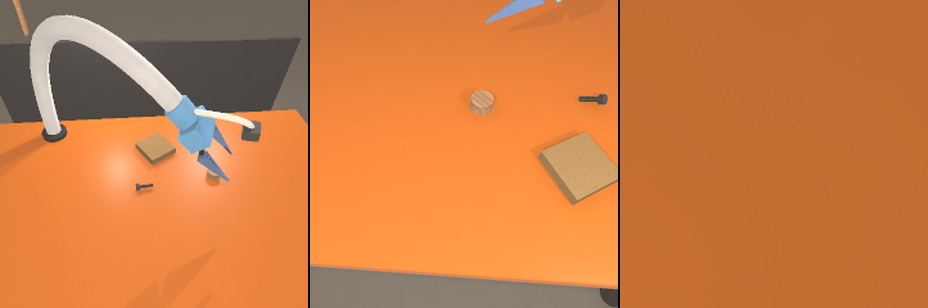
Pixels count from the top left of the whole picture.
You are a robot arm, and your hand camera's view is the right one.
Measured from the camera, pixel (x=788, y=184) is 0.289 m away.
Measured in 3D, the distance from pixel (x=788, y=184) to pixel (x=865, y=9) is 0.064 m.
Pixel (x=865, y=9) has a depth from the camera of 0.298 m.
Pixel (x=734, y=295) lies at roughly 0.283 m from the camera.
